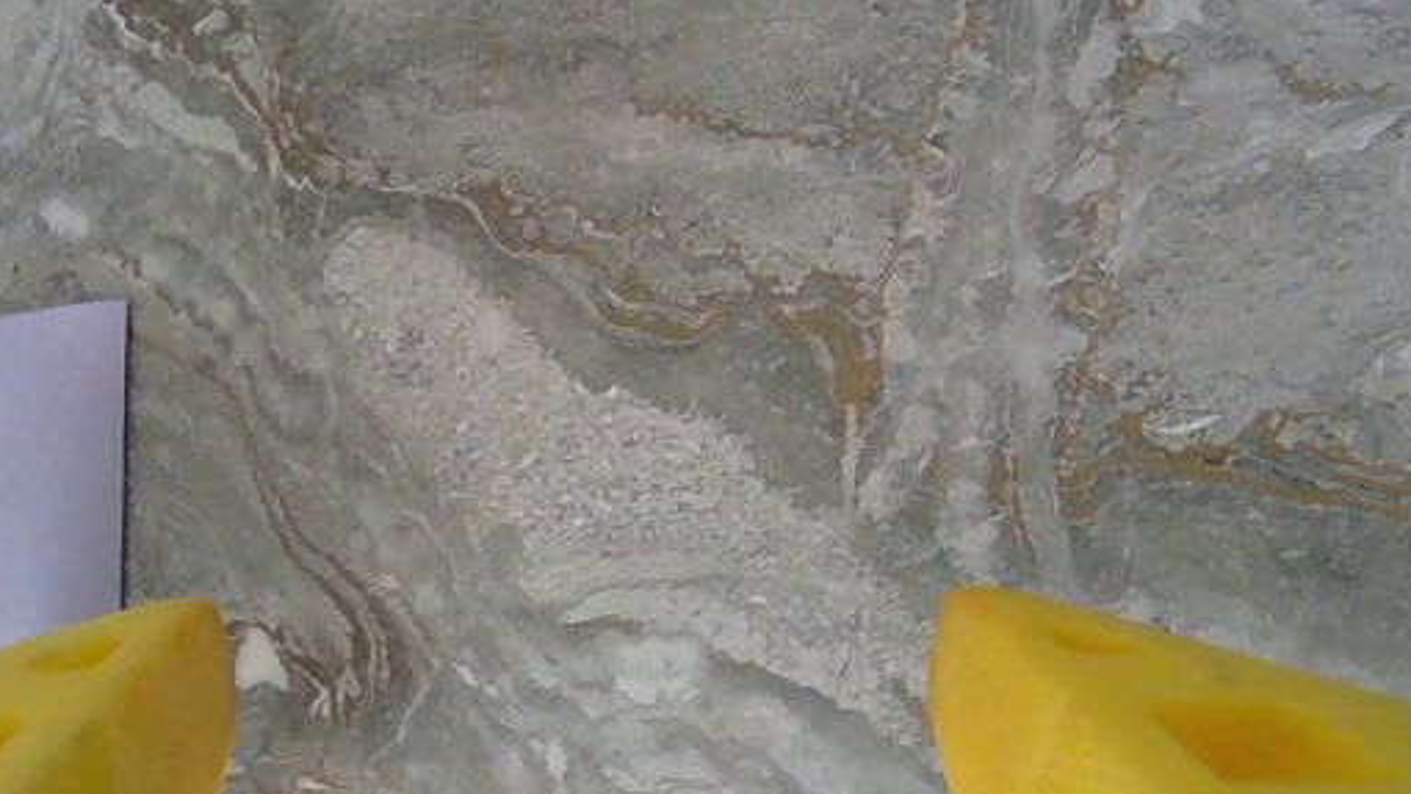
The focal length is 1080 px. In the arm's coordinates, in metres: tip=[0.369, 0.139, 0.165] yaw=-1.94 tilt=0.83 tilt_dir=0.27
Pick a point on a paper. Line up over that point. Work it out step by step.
Paper: pixel (42, 457)
Going straight down, the gripper lands at: (989, 529)
Gap right in the picture ≈ -0.322 m
Gap up in the picture ≈ 0.019 m
Picture right, in the arm's axes = (cos(yaw), sin(yaw)) = (cos(-1.94), sin(-1.94)) = (-0.361, -0.933)
Picture up, in the arm's axes = (-sin(yaw), cos(yaw)) = (0.933, -0.361)
Move = gap right * picture right + gap up * picture up = -0.322 * (-0.361, -0.933) + 0.019 * (0.933, -0.361) = (0.134, 0.294) m
Goal = tip + move = (0.369, 0.139) + (0.134, 0.294) = (0.503, 0.433) m
Length of the move = sqrt(0.134^2 + 0.294^2) = 0.323 m
Lined up before moving (within 0.02 m)? 0.323 >= 0.02, so no
